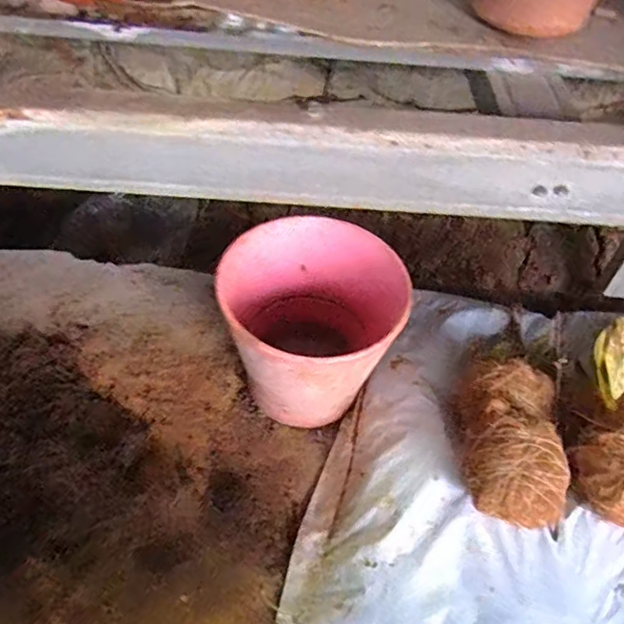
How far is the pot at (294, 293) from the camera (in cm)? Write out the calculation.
Endpoints: (310, 215), (310, 429)
Actual size ≈ 19.1 cm
Size in pixels = 429 - 215 = 214 px
Focal length ≈ 550 px
Depth = focal length × actual size / size in pixels = 550 × 19.1 / 214 = 49.1 cm
